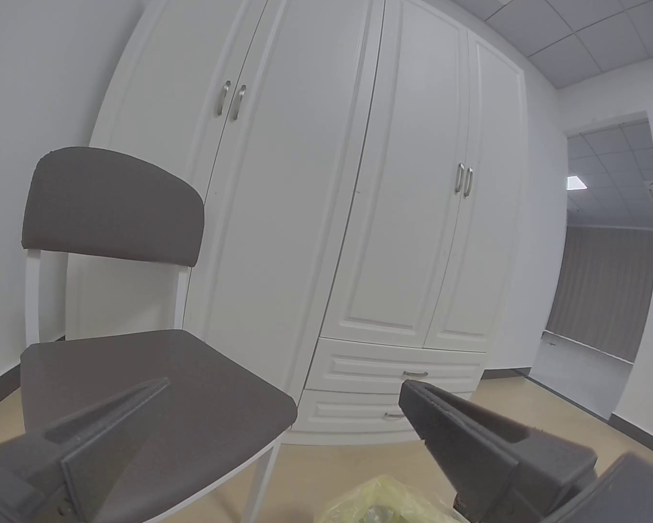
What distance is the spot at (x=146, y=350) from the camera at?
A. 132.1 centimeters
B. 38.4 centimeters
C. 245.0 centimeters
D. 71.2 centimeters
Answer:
B
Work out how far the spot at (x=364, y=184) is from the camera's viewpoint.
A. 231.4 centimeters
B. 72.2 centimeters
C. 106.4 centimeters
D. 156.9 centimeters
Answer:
B
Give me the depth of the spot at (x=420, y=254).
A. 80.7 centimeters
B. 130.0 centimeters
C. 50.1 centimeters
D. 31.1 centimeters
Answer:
A
